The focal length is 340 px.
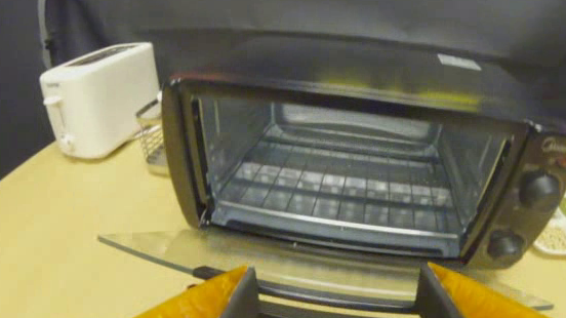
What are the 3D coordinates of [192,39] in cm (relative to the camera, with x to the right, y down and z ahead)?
(-19.6, -27.8, 63.9)

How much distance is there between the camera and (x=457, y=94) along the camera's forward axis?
0.775 ft

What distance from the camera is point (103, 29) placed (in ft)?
2.187

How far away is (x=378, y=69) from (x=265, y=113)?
0.205 meters

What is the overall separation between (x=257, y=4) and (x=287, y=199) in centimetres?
44.6

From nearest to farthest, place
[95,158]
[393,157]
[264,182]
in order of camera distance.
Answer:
[264,182] → [393,157] → [95,158]

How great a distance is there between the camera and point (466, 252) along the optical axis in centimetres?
27.5

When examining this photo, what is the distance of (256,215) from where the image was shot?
338 millimetres

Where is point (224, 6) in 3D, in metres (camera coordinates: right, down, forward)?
(-0.127, -0.338, 0.592)

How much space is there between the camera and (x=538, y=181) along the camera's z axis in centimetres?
20.4

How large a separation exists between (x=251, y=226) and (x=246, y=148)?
4.86 inches

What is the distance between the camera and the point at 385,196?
0.361 meters

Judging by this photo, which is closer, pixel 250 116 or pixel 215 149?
pixel 215 149

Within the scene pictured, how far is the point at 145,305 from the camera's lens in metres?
0.287

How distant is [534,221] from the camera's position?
0.228 meters

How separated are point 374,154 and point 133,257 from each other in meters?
0.337

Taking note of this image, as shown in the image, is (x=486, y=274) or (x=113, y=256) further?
(x=113, y=256)
